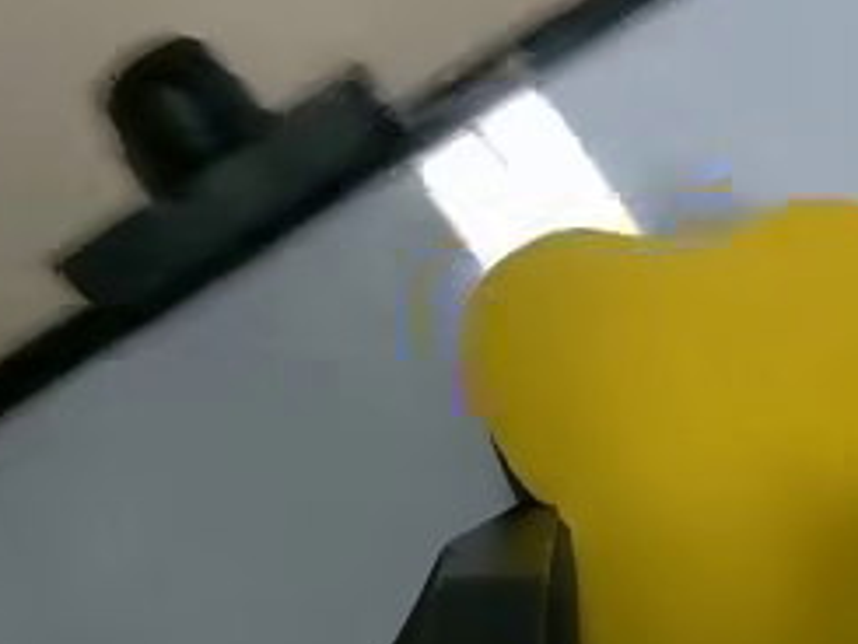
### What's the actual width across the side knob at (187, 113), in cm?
1cm

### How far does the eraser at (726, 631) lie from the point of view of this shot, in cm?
9cm

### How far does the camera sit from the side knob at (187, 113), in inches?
5in

